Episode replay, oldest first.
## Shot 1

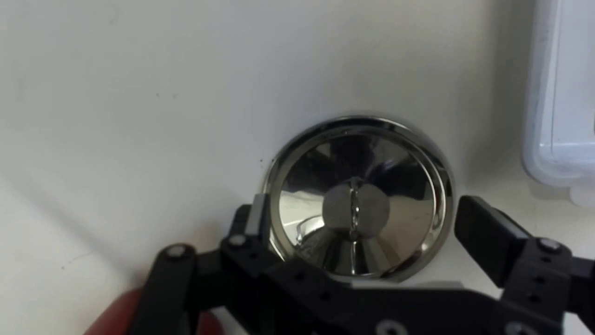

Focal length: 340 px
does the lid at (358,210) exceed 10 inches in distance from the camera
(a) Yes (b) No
b
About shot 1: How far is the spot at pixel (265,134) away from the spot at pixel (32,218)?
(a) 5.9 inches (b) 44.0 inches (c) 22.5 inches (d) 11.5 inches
a
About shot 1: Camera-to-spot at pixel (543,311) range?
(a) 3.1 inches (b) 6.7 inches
a
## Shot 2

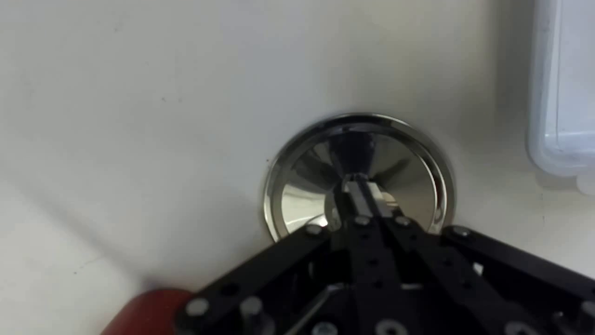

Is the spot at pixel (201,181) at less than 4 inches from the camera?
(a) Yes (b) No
b
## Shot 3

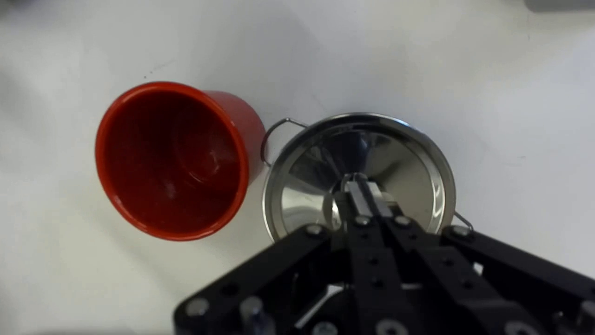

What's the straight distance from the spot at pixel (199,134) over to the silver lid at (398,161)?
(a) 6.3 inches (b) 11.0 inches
a
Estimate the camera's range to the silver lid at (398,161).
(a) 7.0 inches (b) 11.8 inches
a
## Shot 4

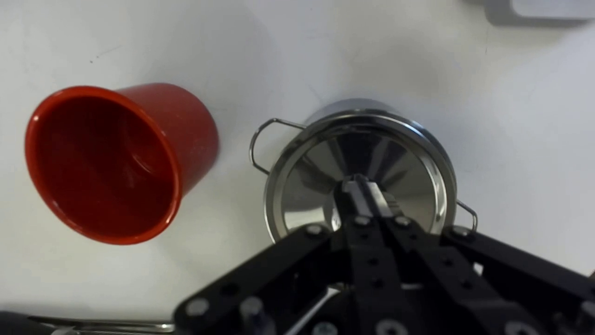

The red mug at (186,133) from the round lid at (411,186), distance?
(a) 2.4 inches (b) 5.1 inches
b
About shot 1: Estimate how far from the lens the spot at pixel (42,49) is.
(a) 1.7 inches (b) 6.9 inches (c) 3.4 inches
b
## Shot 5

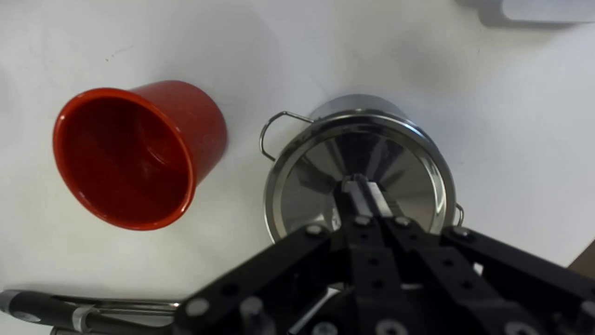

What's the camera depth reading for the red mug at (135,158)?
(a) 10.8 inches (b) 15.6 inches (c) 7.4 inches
a
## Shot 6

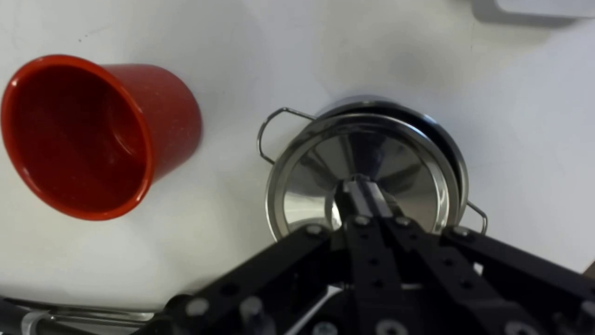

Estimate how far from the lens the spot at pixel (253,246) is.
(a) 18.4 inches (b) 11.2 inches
b
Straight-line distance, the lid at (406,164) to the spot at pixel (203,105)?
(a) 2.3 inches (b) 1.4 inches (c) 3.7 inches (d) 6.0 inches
d
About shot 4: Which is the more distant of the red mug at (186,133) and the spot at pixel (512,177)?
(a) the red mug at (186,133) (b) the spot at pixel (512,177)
b
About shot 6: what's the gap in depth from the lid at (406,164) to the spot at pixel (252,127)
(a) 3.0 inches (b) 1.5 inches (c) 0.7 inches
a
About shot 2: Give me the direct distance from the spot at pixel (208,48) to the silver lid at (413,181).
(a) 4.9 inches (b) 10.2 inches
a
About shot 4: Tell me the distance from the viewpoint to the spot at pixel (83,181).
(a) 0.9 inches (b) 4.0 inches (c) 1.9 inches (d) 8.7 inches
d
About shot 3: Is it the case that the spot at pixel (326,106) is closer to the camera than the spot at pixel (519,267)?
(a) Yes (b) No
b
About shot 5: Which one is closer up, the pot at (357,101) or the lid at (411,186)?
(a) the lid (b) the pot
a
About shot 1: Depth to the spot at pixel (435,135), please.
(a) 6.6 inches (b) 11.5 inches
a
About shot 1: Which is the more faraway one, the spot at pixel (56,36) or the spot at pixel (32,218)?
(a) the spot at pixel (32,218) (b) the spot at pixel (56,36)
a
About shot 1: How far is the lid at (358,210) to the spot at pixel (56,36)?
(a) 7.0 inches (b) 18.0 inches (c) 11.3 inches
a
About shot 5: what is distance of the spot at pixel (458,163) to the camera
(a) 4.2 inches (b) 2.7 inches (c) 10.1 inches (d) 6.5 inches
c
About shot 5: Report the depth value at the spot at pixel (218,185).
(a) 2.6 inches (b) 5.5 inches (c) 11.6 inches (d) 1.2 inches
c
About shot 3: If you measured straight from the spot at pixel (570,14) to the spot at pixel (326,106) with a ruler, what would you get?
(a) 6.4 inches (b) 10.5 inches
a
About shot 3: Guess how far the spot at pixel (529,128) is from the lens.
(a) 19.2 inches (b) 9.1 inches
b
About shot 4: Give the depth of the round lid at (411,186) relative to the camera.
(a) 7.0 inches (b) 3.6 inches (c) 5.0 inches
a
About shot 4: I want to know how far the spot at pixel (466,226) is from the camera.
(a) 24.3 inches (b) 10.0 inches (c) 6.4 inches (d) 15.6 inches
b
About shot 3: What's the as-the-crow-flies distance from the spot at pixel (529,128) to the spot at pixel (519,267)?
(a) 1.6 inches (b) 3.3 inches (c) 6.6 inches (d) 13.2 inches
c
